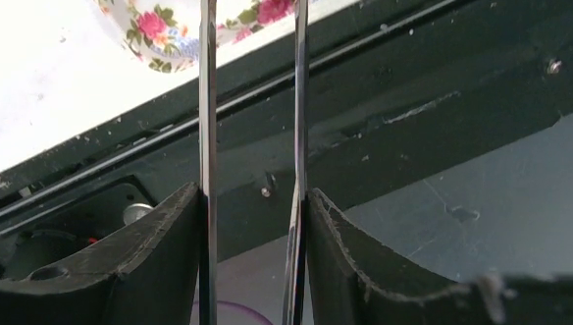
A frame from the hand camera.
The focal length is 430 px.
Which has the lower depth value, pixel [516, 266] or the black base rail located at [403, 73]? The black base rail located at [403, 73] is nearer.
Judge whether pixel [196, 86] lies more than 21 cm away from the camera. yes
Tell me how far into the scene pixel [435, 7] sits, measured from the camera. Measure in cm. Looks like 29.6 cm.
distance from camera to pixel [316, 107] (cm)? 32.4 cm, roughly.
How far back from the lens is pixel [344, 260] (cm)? Estimated at 8.3 cm.
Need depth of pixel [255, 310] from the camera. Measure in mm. About 442 mm from the camera.
